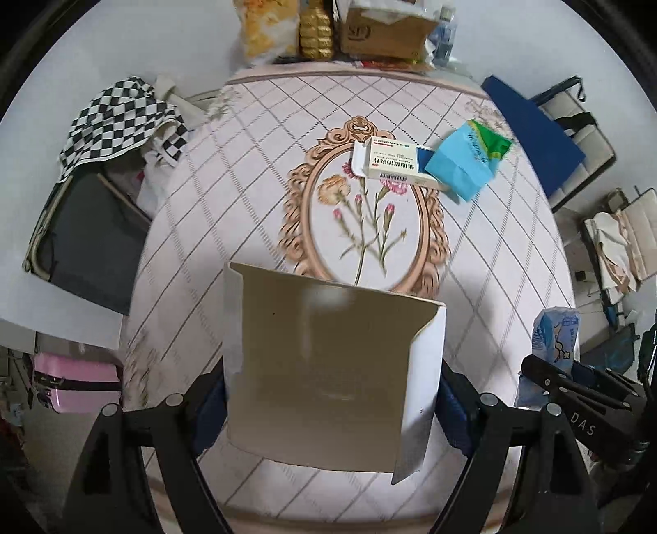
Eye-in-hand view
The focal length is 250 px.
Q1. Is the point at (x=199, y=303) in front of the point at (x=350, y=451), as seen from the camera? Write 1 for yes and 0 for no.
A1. 0

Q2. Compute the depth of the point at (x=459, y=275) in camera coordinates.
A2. 29.3 centimetres.

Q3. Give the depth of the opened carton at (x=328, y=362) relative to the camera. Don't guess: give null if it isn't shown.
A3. 8.3 centimetres.

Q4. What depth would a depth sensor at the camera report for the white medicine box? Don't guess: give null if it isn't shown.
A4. 33.4 centimetres.

